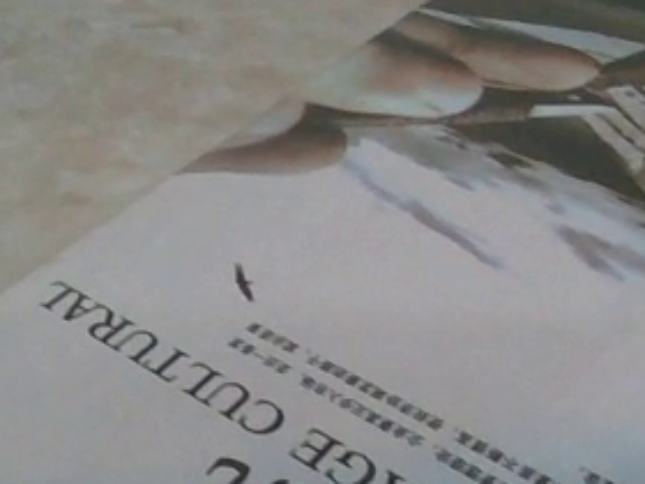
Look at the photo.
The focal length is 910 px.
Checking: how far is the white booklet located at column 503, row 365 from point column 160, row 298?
7.3 cm.

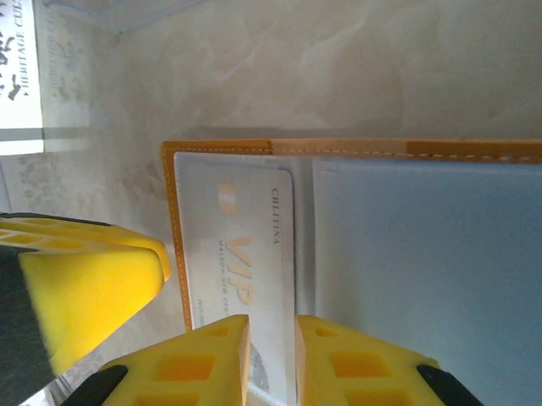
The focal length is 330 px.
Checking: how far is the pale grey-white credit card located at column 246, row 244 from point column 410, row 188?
6.0 cm.

